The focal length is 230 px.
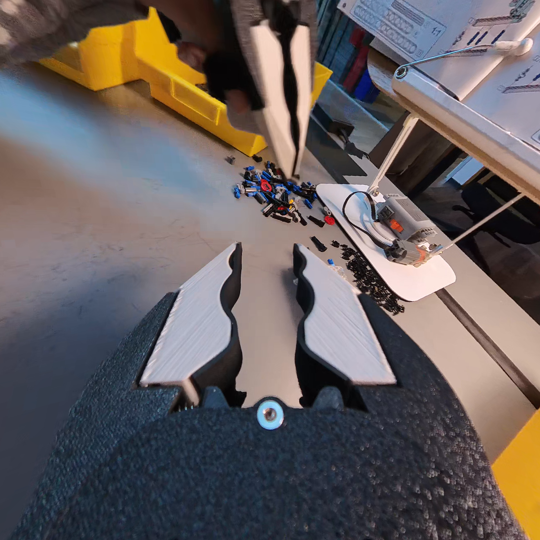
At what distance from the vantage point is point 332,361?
68 millimetres

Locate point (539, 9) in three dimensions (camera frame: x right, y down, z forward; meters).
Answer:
(0.215, -0.208, 0.181)

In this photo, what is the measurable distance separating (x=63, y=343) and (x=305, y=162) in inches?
16.18

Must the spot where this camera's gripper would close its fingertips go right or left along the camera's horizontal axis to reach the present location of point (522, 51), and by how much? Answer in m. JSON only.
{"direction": "right", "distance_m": 0.210}

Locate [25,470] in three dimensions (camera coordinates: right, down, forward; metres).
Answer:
(-0.119, 0.098, 0.111)

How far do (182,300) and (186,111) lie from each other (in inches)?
14.32

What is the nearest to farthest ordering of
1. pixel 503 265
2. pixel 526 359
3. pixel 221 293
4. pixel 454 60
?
1. pixel 221 293
2. pixel 454 60
3. pixel 526 359
4. pixel 503 265

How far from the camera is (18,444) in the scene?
11.5 centimetres

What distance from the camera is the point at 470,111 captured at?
205mm

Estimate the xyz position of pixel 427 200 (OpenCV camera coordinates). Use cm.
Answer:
(166.3, -73.0, 238.5)

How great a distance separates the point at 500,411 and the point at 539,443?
48mm

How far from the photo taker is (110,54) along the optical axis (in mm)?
306

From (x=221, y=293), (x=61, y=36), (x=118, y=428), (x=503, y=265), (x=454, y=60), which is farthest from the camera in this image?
(x=503, y=265)

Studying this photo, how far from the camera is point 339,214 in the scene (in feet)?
1.118

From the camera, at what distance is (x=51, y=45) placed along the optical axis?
18.6 centimetres

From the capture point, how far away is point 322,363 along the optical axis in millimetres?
68

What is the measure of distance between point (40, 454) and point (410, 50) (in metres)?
0.424

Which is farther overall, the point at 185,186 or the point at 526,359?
the point at 526,359

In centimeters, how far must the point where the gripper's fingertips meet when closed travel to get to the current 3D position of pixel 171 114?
33.8

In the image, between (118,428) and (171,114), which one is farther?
(171,114)

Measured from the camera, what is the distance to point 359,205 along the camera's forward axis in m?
0.379

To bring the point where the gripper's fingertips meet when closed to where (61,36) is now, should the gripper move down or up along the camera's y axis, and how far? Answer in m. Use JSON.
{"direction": "up", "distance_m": 0.172}

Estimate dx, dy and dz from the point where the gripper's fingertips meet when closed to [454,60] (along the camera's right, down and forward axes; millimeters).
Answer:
(172, -181, 59)

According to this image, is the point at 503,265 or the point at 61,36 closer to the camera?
the point at 61,36

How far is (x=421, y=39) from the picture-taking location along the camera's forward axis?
8.75 inches

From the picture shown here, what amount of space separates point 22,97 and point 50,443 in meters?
0.362
